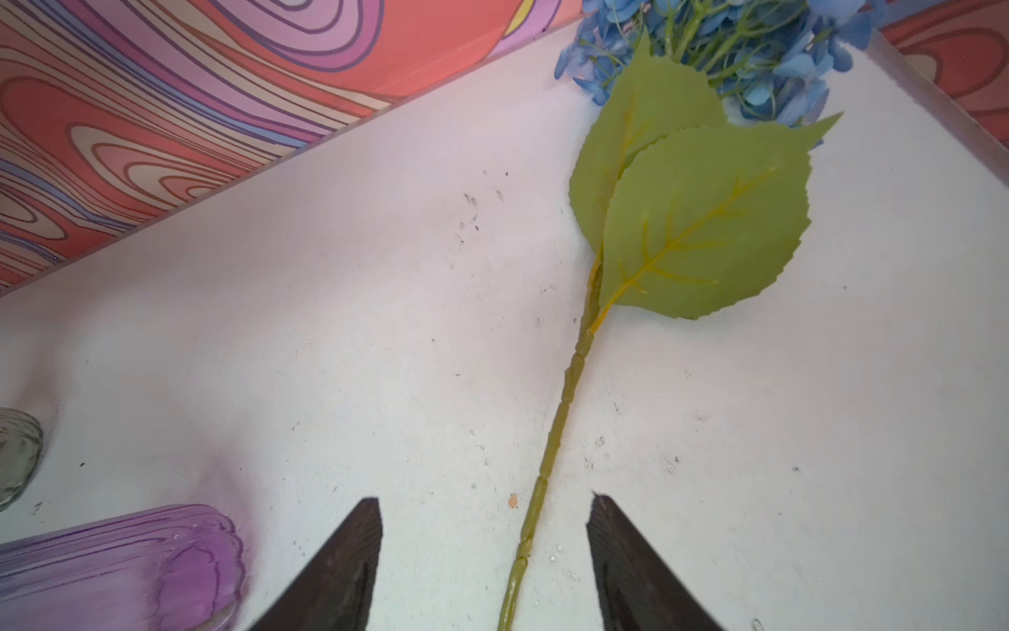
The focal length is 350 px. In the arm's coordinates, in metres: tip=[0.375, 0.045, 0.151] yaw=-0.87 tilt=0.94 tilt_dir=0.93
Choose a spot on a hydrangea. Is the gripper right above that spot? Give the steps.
Hydrangea: pixel (699, 219)
Where the gripper would land: (550, 501)
Gap right in the image ≈ 0.103 m
Gap up in the image ≈ 0.134 m
Image right, in the arm's axes = (cos(yaw), sin(yaw)) = (cos(-0.87), sin(-0.87)) = (0.645, -0.764)
Image up, in the arm's axes = (-sin(yaw), cos(yaw)) = (0.764, 0.645)
Move = gap right * image right + gap up * image up = 0.103 * (0.645, -0.764) + 0.134 * (0.764, 0.645) = (0.169, 0.008) m
New position = tip + move = (0.375, 0.045) + (0.169, 0.008) = (0.544, 0.053) m
Length of the move = sqrt(0.169^2 + 0.008^2) = 0.169 m
Lined up (within 0.02 m)? 0.169 >= 0.02, so no
